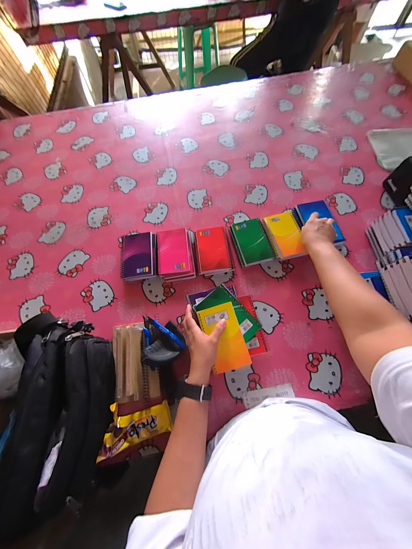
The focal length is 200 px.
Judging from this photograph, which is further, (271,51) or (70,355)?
(271,51)

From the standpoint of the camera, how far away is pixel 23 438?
0.26 metres

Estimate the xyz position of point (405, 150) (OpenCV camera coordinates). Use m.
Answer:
(0.640, -0.396, 0.628)

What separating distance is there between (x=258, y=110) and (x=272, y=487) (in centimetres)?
106.6

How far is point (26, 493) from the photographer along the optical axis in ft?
0.86

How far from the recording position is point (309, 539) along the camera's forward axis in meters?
0.15

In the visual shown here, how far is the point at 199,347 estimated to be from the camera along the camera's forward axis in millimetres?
385

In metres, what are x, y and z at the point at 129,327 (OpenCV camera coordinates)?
(-0.158, 0.110, 0.406)

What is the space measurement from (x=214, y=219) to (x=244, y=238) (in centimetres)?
11.8

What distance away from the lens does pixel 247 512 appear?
6.95 inches

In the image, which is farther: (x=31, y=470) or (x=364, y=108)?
(x=364, y=108)

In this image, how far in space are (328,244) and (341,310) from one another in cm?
16.0

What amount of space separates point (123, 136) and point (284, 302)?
2.753 feet

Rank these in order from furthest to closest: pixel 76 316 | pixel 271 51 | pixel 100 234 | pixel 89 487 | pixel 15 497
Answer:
pixel 271 51, pixel 100 234, pixel 76 316, pixel 89 487, pixel 15 497

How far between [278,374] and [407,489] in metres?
0.30

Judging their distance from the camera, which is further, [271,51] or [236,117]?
[271,51]

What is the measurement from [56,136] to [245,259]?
0.90 metres

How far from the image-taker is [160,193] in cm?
63.9

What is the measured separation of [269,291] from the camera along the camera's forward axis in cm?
50.4

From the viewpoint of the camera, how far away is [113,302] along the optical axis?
50.8 centimetres

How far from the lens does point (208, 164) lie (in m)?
0.68

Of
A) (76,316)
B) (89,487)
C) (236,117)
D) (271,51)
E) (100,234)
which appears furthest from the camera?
(271,51)

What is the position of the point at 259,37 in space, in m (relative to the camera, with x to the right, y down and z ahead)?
(0.366, -1.612, 1.333)
